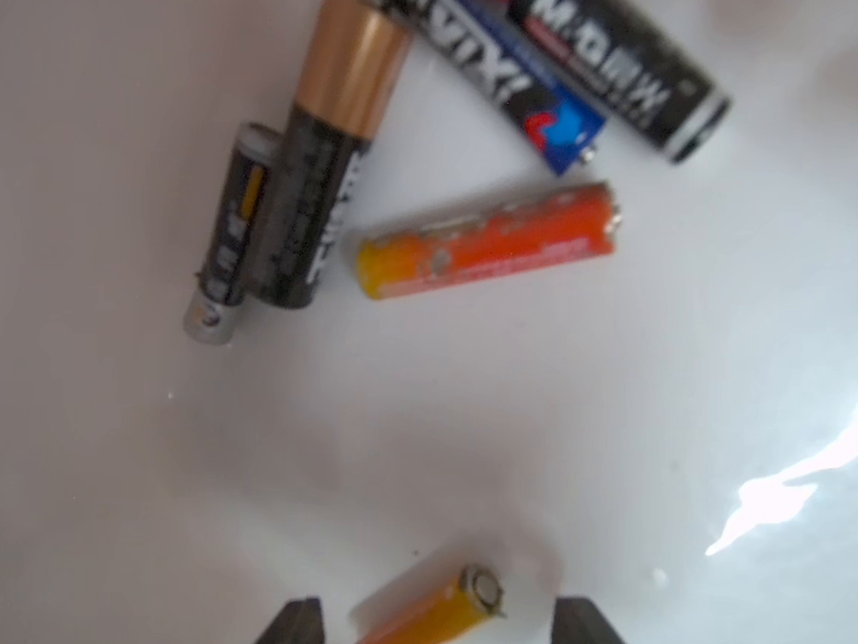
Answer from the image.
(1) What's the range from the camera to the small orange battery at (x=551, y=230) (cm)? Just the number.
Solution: 7.5
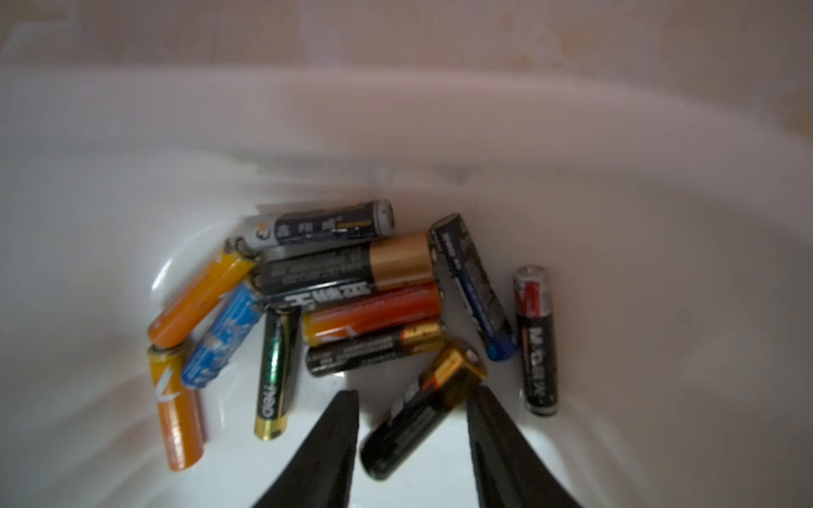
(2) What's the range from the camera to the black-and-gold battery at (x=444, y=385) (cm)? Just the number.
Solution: 8.7
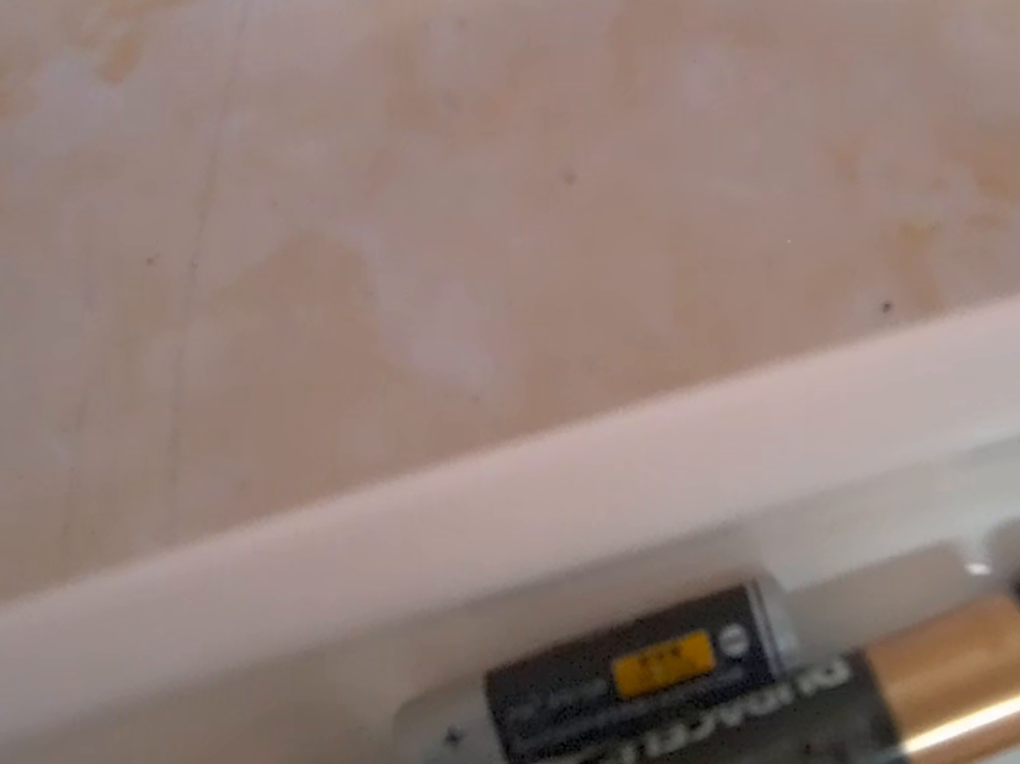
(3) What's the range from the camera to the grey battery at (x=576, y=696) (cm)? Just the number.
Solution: 8.9
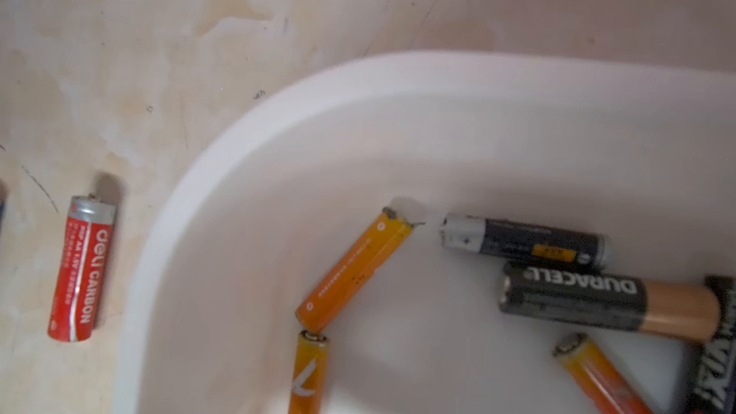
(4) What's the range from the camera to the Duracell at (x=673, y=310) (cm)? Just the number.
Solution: 9.7
